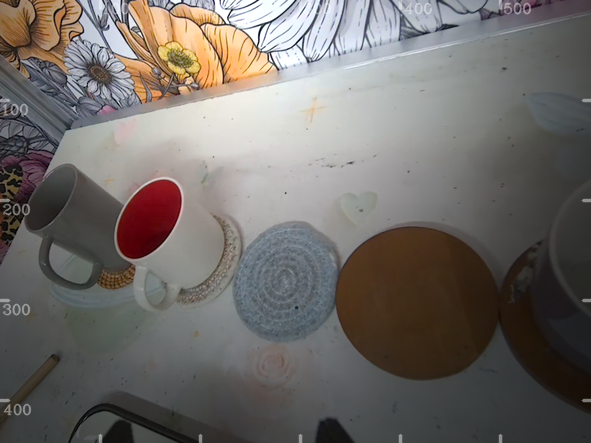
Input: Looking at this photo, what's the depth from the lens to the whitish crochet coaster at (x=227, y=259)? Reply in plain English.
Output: I'd say 36.8 cm.
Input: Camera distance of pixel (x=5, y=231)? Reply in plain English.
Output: It's 59.0 cm away.
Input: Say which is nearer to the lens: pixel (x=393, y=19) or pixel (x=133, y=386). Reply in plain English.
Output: That would be pixel (x=133, y=386).
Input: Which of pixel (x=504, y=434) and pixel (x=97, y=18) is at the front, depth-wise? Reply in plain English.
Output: Pixel (x=504, y=434), I think.
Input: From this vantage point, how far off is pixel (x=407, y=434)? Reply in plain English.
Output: It's about 26.1 cm away.
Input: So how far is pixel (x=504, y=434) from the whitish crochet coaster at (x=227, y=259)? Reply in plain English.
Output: Straight line: 24.8 cm.
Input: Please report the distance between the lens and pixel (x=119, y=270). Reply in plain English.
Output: 41.4 cm or so.
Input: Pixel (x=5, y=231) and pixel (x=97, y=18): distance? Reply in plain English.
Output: About 41.4 cm.
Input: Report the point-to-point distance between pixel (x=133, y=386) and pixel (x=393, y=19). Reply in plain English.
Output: I'd say 46.9 cm.
